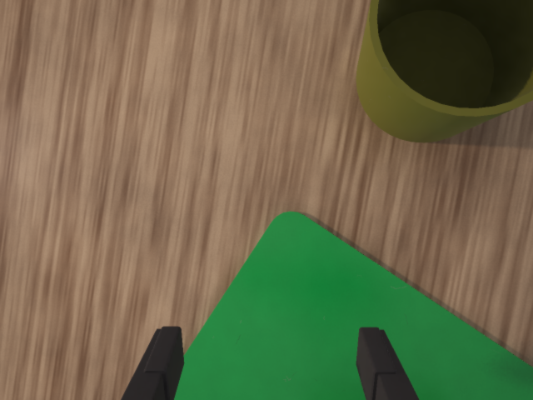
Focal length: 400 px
Operator: Compute the distance from the fingertips to the mug.
Robot: ~18cm.
Operator: To get the tool pointing straight at the spot at [120, 113], which way do I go and by how much?
Robot: Left by 10cm / up by 8cm.
Operator: Could you tell me how far to the left or right the spot at [120, 332] is from the fingers?
Robot: Left by 10cm.
Operator: The spot at [350, 346] is on the left or the right of the end effector?
Robot: Right.
Operator: How much more must the gripper move forward for its fingers to be level with the spot at [120, 113]?
Robot: ~12cm.
Operator: Looking down the gripper's axis, how far ahead of the tips is the spot at [120, 332]?
Robot: ~8cm.
Operator: Checking: how far is the spot at [350, 346] from my camera right now?
Robot: ~24cm.
